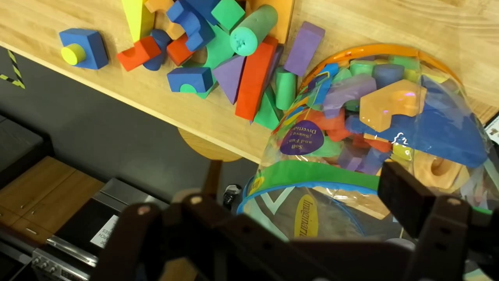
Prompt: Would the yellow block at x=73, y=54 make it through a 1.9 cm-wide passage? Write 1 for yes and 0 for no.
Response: 0

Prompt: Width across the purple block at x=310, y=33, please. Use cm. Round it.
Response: 4 cm

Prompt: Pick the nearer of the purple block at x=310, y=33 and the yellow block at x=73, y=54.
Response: the purple block

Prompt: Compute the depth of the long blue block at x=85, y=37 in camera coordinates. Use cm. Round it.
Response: 60 cm

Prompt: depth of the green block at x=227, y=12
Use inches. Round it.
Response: 17 in

